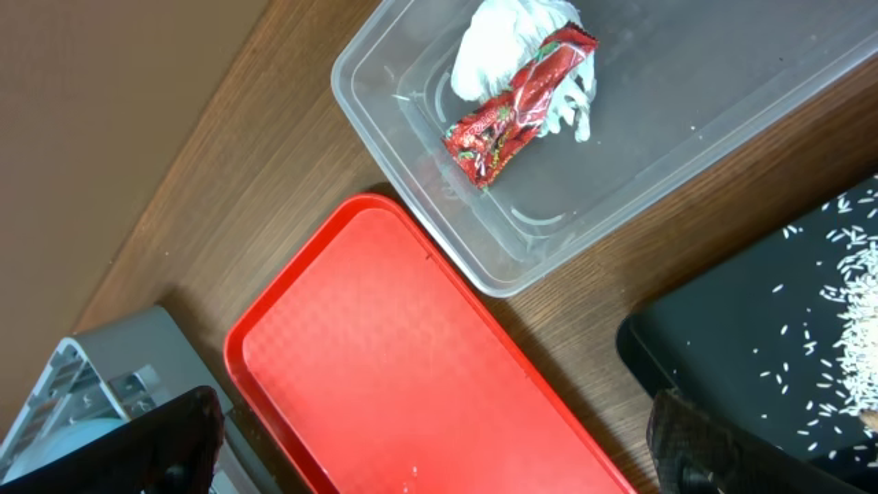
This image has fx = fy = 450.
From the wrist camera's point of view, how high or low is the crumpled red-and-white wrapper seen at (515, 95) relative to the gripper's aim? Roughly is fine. Up by 0.04 metres.
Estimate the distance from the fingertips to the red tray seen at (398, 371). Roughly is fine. 0.34 metres.
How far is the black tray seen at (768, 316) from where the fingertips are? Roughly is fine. 0.30 metres.
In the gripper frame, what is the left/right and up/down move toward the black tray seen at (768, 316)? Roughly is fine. Right by 0.22 metres / down by 0.10 metres.
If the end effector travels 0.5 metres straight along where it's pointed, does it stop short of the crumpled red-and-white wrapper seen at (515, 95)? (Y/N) N.
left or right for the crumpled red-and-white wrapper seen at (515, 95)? Right.
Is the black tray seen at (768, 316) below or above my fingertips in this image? Above.
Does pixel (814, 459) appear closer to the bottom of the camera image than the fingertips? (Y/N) Y.
